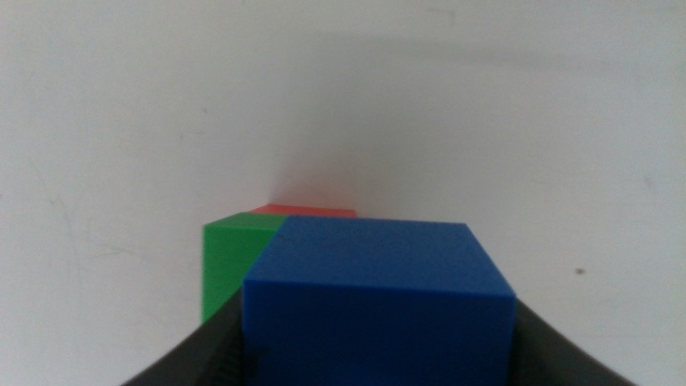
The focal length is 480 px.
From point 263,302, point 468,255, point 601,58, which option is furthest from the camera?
point 601,58

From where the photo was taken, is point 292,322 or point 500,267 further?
point 500,267

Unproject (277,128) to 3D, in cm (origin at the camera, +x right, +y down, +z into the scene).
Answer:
(-3.3, -3.7, 26.9)

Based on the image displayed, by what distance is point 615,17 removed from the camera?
0.850 feet

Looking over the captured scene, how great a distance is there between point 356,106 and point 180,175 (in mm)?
106

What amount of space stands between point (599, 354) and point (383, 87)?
0.187 meters

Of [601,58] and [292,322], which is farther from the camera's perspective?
[601,58]

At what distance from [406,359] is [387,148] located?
0.595 feet

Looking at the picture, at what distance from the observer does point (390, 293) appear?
3.69 inches

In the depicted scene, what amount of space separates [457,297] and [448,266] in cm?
1.4

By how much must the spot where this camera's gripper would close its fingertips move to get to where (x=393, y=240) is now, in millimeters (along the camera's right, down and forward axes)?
(7, -21, 4)

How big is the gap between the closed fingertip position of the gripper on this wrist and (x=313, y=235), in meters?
0.027

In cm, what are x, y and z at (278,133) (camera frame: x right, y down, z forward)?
(-3.2, -3.4, 26.9)

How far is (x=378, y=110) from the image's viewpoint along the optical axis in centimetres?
26.7

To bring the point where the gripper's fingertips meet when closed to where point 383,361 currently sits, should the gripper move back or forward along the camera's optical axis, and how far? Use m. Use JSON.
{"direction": "back", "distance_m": 0.023}

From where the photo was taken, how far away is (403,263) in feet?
0.350

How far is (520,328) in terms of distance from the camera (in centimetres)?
9.5

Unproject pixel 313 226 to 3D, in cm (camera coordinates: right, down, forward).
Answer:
(-0.6, 0.9, 13.9)

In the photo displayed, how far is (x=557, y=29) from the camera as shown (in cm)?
26.1

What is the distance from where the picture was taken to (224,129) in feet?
0.889

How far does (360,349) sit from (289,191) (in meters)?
0.179

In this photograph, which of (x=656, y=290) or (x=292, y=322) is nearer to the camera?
(x=292, y=322)

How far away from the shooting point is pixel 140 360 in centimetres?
27.8

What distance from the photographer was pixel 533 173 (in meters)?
0.263

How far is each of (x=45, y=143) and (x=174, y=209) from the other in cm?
8.3

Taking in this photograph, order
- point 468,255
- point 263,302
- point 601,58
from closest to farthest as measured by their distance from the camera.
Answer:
1. point 263,302
2. point 468,255
3. point 601,58

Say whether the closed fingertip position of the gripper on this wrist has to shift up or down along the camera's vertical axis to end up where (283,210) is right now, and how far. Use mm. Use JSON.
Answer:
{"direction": "up", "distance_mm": 24}
